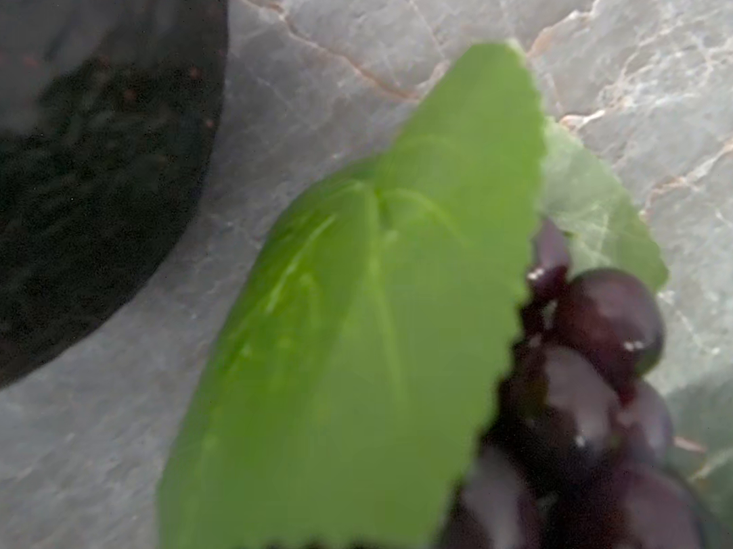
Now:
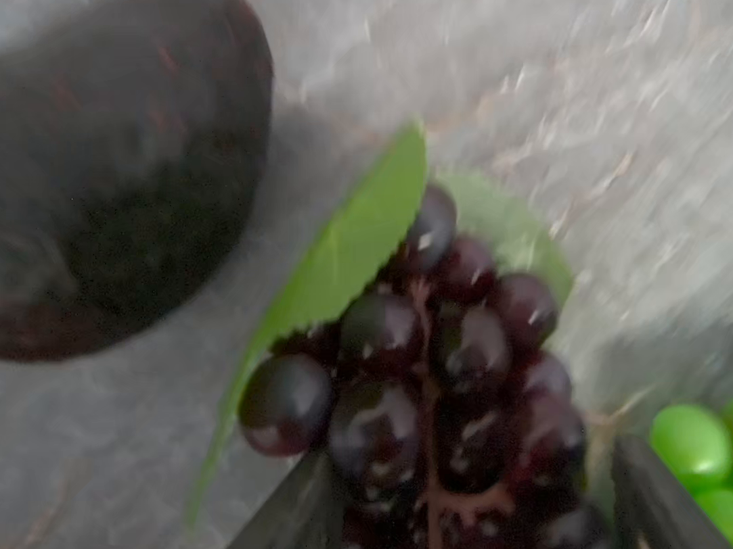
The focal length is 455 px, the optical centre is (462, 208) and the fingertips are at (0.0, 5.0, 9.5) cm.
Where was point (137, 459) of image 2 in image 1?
[68, 496]
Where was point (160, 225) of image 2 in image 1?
[17, 233]
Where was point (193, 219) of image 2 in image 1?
[78, 216]
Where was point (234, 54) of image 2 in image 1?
out of view
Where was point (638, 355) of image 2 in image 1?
[728, 404]
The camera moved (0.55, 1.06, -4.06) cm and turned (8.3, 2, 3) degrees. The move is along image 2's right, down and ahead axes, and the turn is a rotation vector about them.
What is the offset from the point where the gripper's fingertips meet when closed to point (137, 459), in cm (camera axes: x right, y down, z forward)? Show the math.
Same point in image 1: (68, 496)
Lens distortion: small
Corrected for the turn = (68, 496) rotated by (-8.3, -2, -3) degrees = (9, 636)
Parallax in y = 636 − 459 = 177 px
Pixels from centre = 636 − 208 = 428 px
Depth = (focal length × move down − pixels from centre × move ahead) ÷ parallax = (455 × 1.06 − 428 × (-4.06)) ÷ 177 = (482.3 − (-1737.68)) ÷ 177 = 2219.98 ÷ 177 = 12.5 cm
Right of the camera ≈ -8.9 cm
Down from the camera ≈ 6.5 cm
From the fingertips = (right, down, depth) − fingertips = (-8.9, 6.5, 12.5) − (0.0, 5.0, 9.5) = (-8.9, 1.5, 3.0) cm
Between the fingers? no
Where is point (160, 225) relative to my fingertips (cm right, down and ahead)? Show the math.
Same point in image 1: (17, 233)
Lens distortion: small
Corrected for the turn = (17, 233) rotated by (-8.3, -2, -3) degrees = (-22, 328)
Parallax in x = -22 − 160 = -182 px
Pixels from centre = -22 − 462 = -484 px
Depth = (focal length × move right − pixels from centre × move ahead) ÷ parallax = (455 × 0.55 − (-484) × (-4.06)) ÷ (-182) = (250.25 − 1965.04) ÷ (-182) = -1714.79 ÷ (-182) = 9.4 cm
Right of the camera = (x − centre x) × depth ÷ focal length = (160 − 462) × 9.4 ÷ 455 = -6.2 cm
Down from the camera = (y − centre y) × depth ÷ focal length = (225 − 208) × 9.4 ÷ 455 = 0.4 cm
From the fingertips = (right, down, depth) − fingertips = (-6.2, 0.4, 9.4) − (0.0, 5.0, 9.5) = (-6.2, -4.6, -0.1) cm
Between the fingers? no
